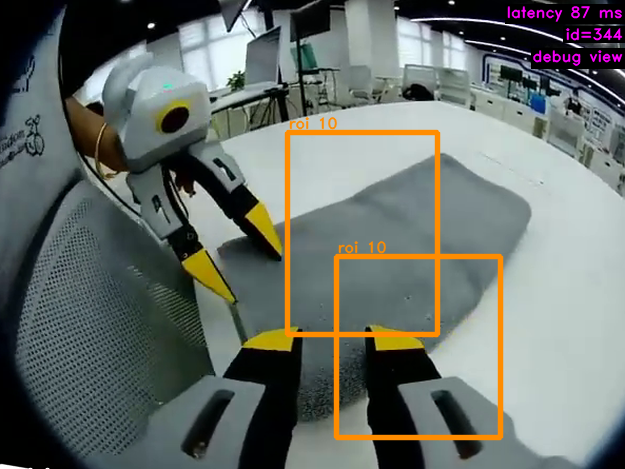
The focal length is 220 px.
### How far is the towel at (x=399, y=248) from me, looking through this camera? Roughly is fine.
204mm

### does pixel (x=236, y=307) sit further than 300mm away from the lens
no

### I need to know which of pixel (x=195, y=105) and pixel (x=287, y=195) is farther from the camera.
pixel (x=287, y=195)

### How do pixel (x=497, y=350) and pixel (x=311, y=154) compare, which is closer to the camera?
pixel (x=497, y=350)

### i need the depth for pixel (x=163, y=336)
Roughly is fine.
154mm

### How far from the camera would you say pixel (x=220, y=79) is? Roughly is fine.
3319mm

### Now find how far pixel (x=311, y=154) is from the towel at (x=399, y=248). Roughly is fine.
285mm

